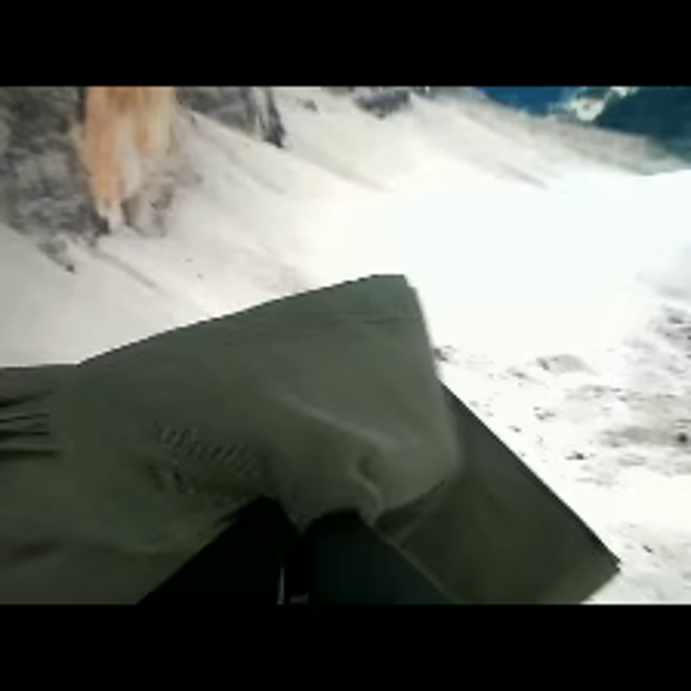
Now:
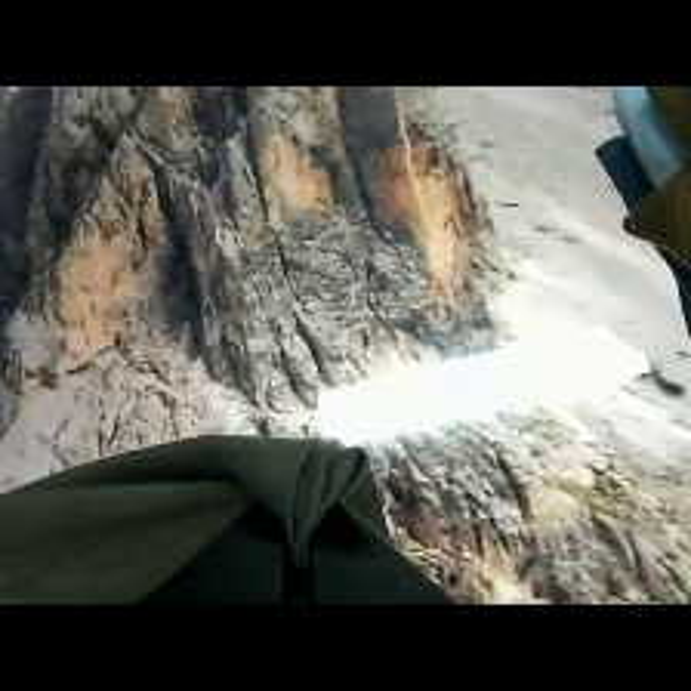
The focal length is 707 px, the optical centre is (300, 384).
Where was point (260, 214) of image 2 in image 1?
out of view
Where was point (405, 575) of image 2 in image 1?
on the gripper
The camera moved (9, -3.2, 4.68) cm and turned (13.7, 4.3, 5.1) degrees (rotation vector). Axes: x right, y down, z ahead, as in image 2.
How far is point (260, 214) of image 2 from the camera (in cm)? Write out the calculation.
Same point in image 1: out of view, so can't triangulate
Depth: about 40.0 cm
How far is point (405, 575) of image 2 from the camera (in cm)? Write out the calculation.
Same point in image 1: it moves with the camera, so can't triangulate
Depth: about 13.3 cm
